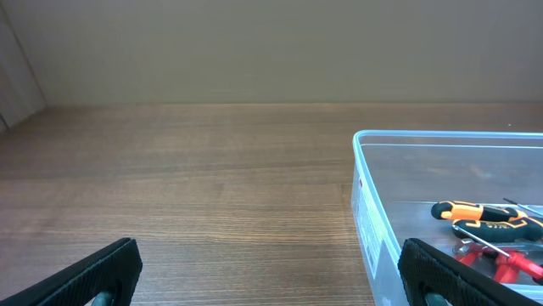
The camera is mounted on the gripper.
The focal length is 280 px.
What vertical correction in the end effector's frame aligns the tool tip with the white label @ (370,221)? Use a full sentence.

The gripper's vertical error to the white label @ (370,221), expressed in its own frame, is 83 millimeters down.

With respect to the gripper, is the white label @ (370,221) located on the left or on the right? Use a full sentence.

Aligning the TCP with the white label @ (370,221) requires a shift to the right.

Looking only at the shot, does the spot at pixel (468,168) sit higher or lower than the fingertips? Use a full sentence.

The spot at pixel (468,168) is higher in the shot.

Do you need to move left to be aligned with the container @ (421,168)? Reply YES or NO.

NO

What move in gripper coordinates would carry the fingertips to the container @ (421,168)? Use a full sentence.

In the gripper's own frame, the offset from the fingertips to the container @ (421,168) is 174 millimeters to the right, 83 millimeters down and 208 millimeters forward.

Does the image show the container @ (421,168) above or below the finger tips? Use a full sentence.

The container @ (421,168) appears above the finger tips in the image.

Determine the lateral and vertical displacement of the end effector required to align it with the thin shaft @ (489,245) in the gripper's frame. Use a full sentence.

Aligning the claw with the thin shaft @ (489,245) in the gripper frame takes 209 millimeters to the right and 121 millimeters down.

